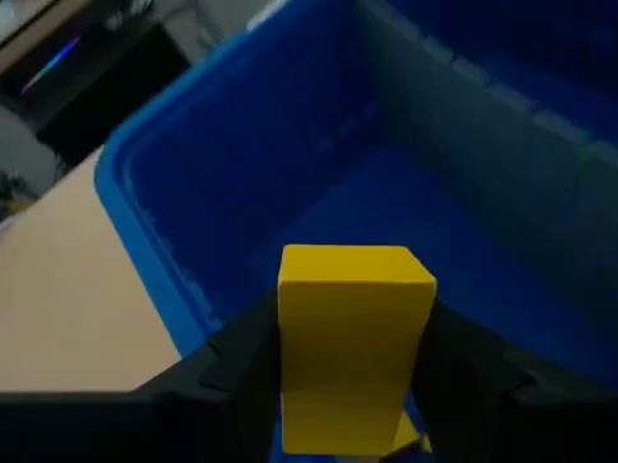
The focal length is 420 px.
[request] which one closer to camera, pixel column 238, row 232 or pixel column 375, row 340? Tell me briefly.
[reply] Pixel column 375, row 340 is nearer the lens.
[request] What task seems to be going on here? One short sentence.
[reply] The gripper seems to be picking a block out of a bin or placing one into it.
[request] What's the length of the vector from pixel column 238, row 232 to pixel column 283, row 356? Round it. Tell me briefly.
[reply] Approximately 0.35 m.
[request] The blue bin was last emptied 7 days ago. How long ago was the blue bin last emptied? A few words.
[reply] 7 days ago
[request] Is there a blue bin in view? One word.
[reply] Yes
[request] Say the depth of pixel column 50, row 77. Round it. Tell me briefly.
[reply] Its depth is about 1.71 m.
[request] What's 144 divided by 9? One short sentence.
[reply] 144 divided by 9 is 16.
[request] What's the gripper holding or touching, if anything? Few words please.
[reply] A yellow block
[request] Distance of the yellow block at column 353, row 336 from the lens? Round it. Tell me briefly.
[reply] Depth: 0.09 m.
